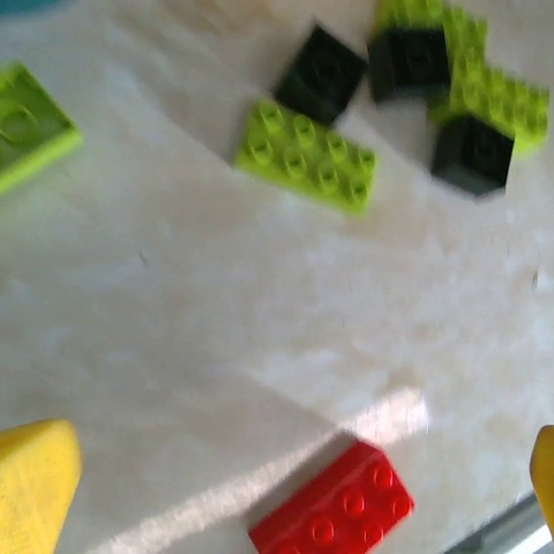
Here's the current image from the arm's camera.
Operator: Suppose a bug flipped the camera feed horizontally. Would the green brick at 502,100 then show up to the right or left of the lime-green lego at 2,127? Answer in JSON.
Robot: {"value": "left"}
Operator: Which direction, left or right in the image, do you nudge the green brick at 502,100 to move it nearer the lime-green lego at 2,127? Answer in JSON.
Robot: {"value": "left"}
